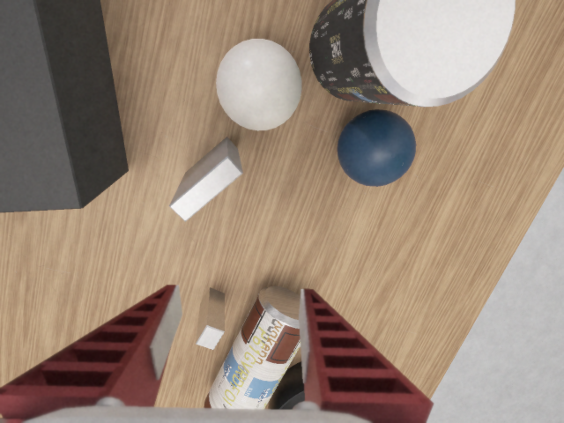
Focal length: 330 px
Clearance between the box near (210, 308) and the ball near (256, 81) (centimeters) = 14.6
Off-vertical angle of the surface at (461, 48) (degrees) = 90
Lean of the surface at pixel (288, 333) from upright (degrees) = 90
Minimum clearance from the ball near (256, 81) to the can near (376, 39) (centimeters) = 1.5
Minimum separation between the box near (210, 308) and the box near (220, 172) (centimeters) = 9.6
